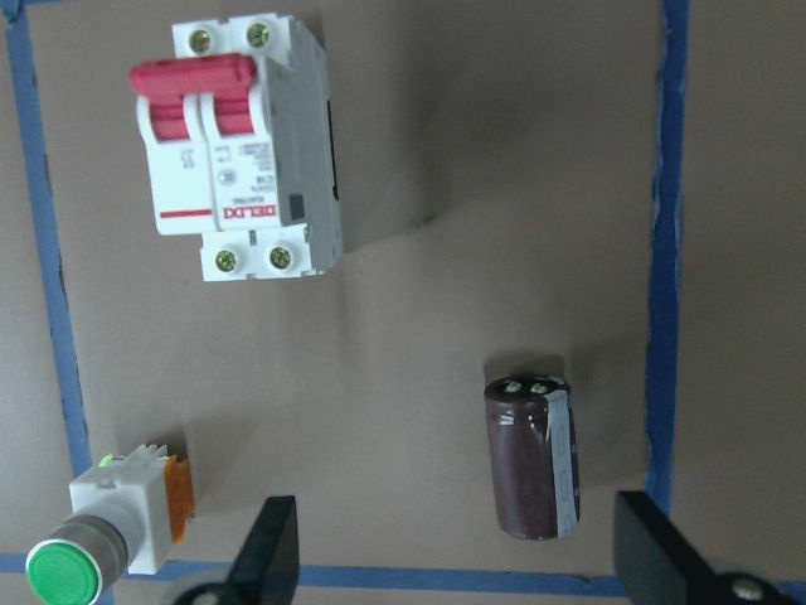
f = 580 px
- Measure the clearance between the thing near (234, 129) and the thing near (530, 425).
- 0.069 metres
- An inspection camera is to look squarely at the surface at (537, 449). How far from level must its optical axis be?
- 85°
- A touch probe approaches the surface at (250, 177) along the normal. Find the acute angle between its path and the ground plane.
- 89°
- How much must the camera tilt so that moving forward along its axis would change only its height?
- 13°
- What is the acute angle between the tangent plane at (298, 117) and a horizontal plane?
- 89°
